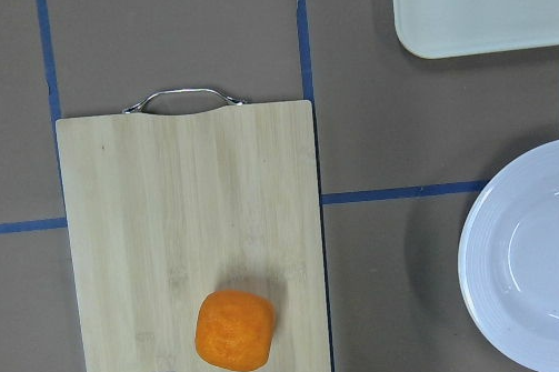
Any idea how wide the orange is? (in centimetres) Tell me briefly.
The real width of the orange is roughly 6.5 cm.

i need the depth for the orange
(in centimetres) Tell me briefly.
The orange appears at a camera distance of 41.3 cm.

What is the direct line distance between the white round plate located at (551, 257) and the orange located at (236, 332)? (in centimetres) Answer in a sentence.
The actual distance between the white round plate and the orange is close to 27.4 cm.

